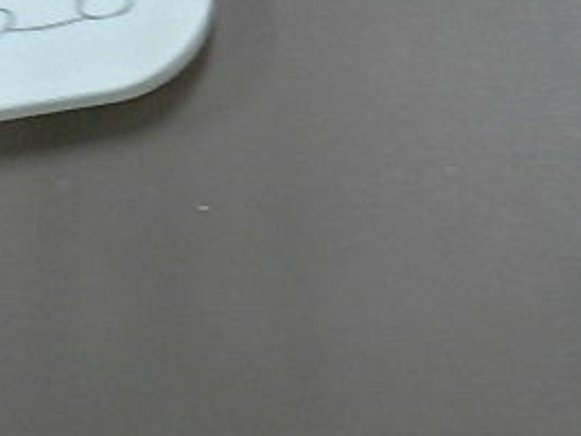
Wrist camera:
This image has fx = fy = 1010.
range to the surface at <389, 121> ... 12.1 in
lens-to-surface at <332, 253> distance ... 11.6 in
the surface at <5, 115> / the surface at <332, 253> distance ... 4.5 in
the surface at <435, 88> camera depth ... 12.2 in
